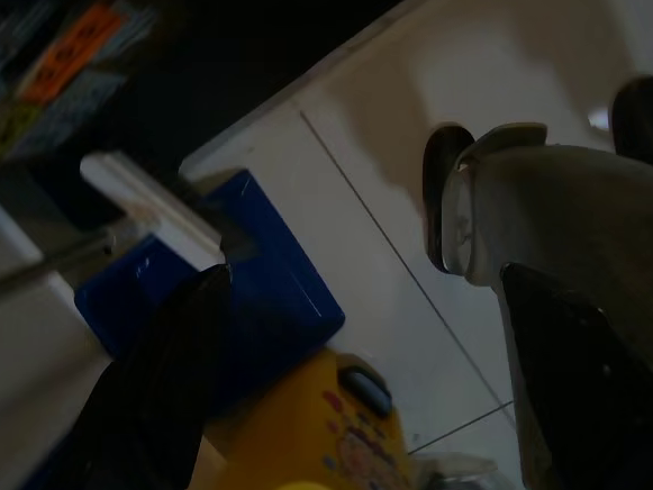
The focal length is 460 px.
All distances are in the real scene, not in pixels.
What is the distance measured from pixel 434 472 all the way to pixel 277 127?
0.596 meters

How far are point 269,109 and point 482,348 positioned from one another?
465 millimetres

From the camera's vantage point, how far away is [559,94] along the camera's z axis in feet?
1.868

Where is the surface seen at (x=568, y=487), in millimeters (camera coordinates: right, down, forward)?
(45, 45, 84)

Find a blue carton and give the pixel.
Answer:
(269, 293)

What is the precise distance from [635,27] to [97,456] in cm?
69.5

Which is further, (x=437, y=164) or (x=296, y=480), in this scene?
(x=437, y=164)

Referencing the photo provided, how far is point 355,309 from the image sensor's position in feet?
2.250

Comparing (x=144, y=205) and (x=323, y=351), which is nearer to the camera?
(x=144, y=205)

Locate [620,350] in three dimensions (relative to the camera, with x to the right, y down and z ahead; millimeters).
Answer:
(51, 18, 77)

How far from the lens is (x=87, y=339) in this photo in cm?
62.8

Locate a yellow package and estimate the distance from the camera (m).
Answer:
[314,438], 0.490 m

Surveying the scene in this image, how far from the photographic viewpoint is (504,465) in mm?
736

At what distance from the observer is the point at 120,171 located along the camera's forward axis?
1.640 ft

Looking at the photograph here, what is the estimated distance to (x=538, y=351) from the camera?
94 mm

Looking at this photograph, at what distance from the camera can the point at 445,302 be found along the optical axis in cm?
66.9

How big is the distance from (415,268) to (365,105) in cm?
23.8

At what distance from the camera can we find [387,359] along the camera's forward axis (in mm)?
704
